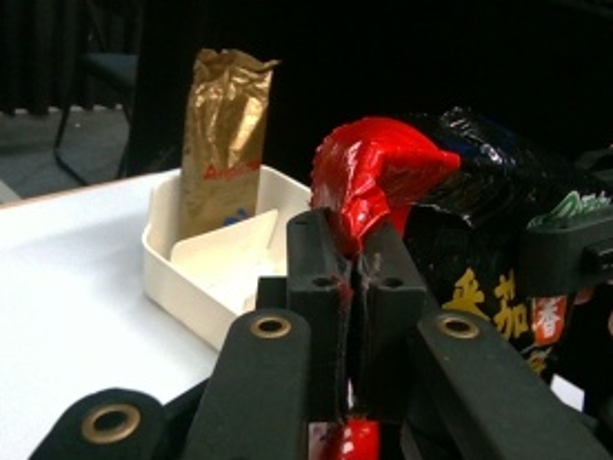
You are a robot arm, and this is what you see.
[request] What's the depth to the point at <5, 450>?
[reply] 0.245 metres
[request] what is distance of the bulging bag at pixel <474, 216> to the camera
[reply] 0.133 metres
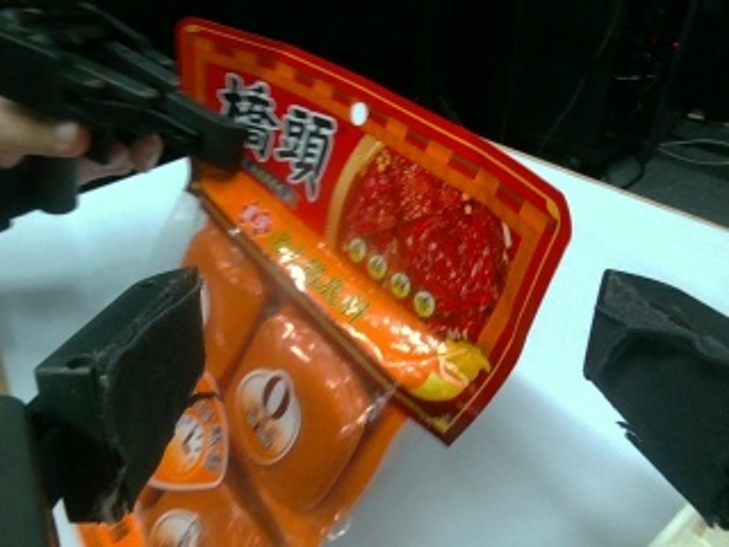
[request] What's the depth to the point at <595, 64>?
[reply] 1.423 metres
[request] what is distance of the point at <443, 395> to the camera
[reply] 0.169 metres
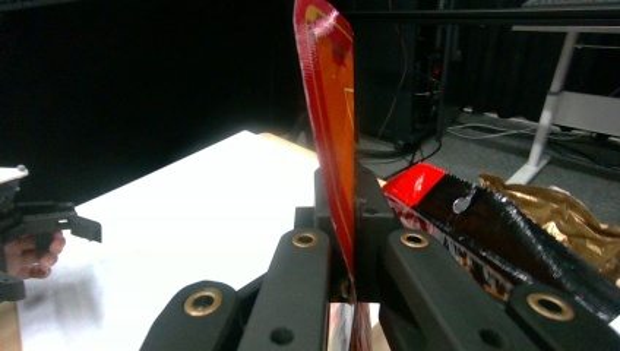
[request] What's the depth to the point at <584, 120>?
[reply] 1.342 metres
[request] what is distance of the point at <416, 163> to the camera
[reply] 1.734 metres
